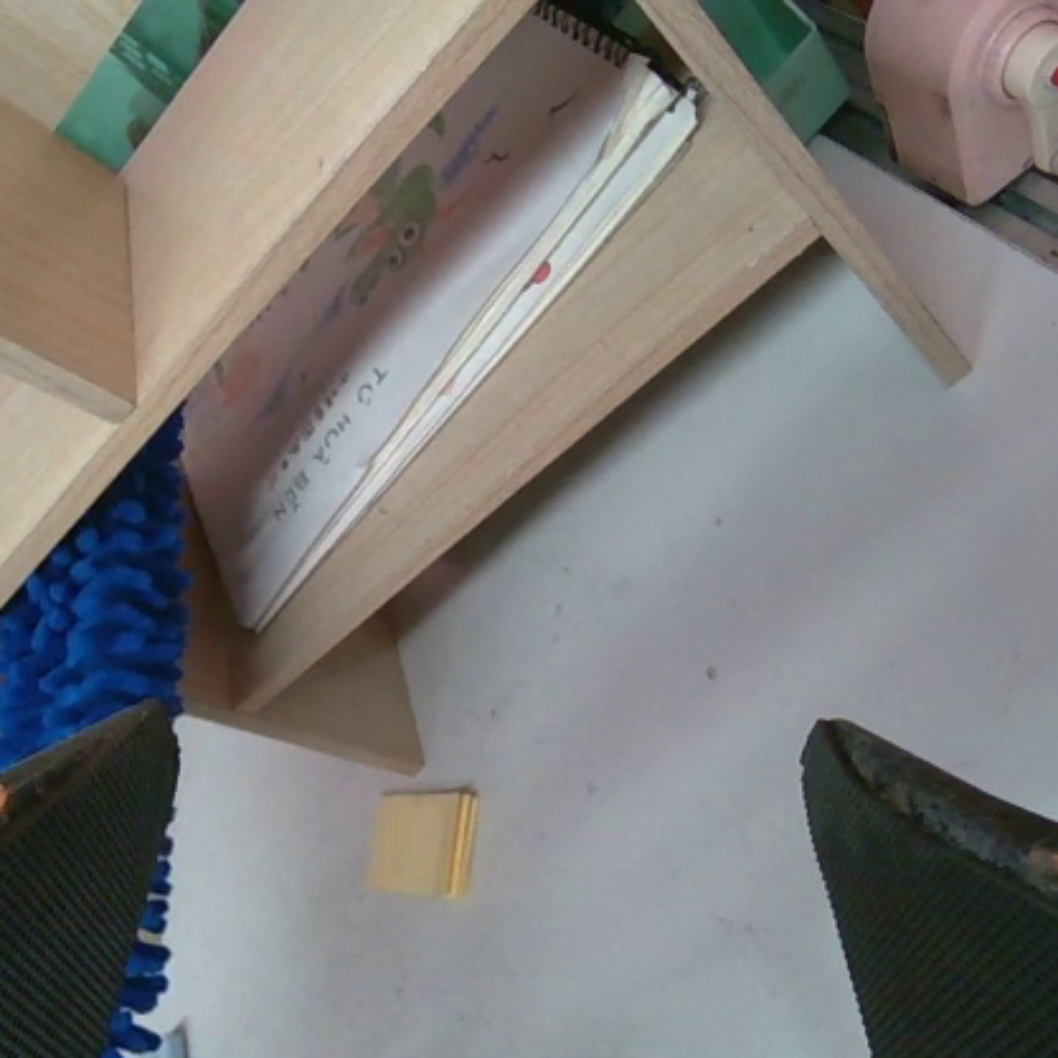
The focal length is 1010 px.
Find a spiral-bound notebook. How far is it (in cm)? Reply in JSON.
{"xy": [409, 303], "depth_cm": 42.0}
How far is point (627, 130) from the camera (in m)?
0.36
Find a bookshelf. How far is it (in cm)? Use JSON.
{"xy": [92, 285], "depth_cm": 33.1}
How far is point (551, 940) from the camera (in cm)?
45.1
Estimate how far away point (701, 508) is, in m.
0.47
